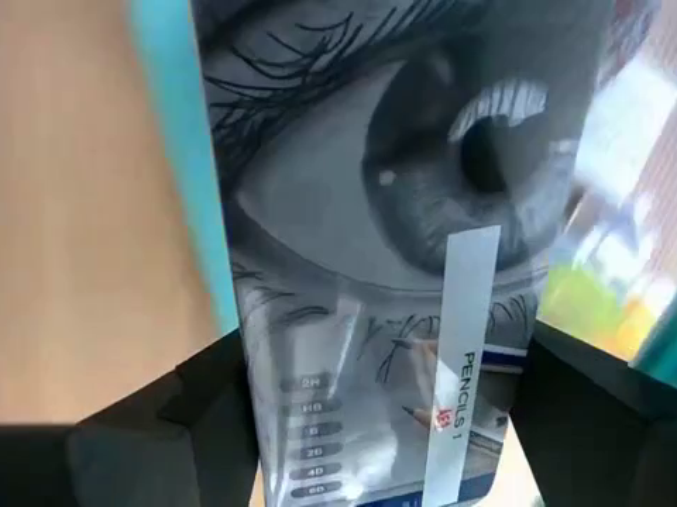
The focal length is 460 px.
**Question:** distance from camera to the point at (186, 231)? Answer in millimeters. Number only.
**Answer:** 147

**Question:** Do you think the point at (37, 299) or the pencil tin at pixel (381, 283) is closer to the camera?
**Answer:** pencil tin at pixel (381, 283)

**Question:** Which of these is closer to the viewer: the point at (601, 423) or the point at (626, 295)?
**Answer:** point at (601, 423)

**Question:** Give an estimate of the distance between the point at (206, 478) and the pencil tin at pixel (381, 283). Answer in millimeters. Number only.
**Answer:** 35

